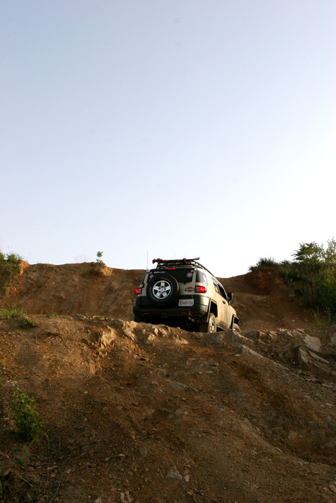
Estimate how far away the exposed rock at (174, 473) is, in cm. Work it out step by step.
Endpoints: (166, 476), (181, 476)
True size ≈ 14.6 cm
Size in pixels = 181 − 166 = 15 px
Focal length ≈ 370 px
Depth = focal length × true size ÷ size in pixels = 370 × 14.6 ÷ 15 = 360.1 cm
